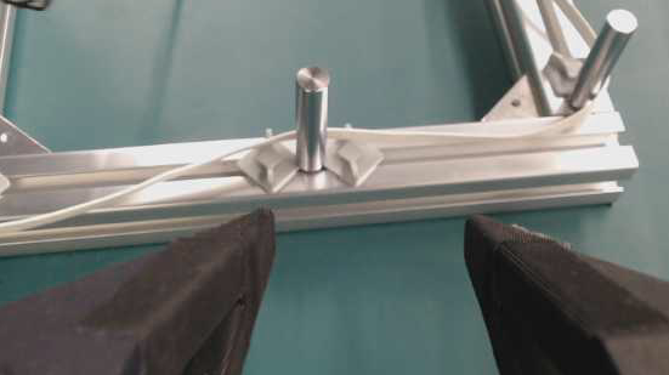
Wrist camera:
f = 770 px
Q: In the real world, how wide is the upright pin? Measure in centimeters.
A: Approximately 1.1 centimeters.
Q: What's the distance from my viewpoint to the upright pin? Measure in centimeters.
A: That's 28.7 centimeters.
